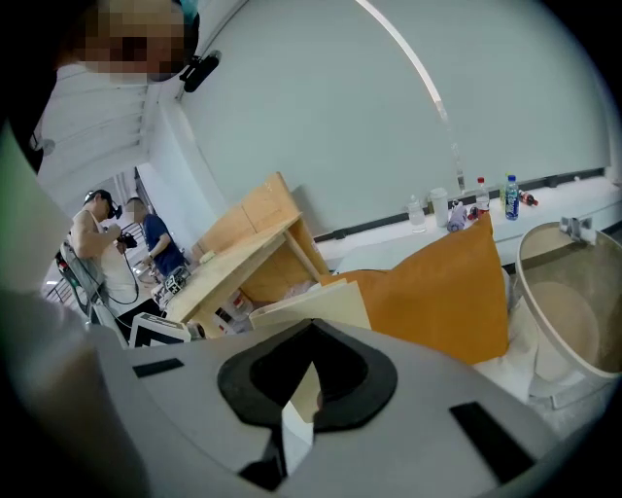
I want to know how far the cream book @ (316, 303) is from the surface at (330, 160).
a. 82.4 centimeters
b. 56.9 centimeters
a
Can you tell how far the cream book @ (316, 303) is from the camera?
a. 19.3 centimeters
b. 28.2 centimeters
a
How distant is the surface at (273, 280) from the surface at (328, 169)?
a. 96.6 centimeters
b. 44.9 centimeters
a
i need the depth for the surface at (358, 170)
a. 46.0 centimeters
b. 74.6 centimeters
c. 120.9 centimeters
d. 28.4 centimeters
b
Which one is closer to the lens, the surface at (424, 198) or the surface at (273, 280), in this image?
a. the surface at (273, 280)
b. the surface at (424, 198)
b
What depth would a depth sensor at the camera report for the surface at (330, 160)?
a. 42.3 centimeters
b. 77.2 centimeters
b
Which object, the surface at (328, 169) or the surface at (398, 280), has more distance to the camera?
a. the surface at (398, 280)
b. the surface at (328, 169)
b
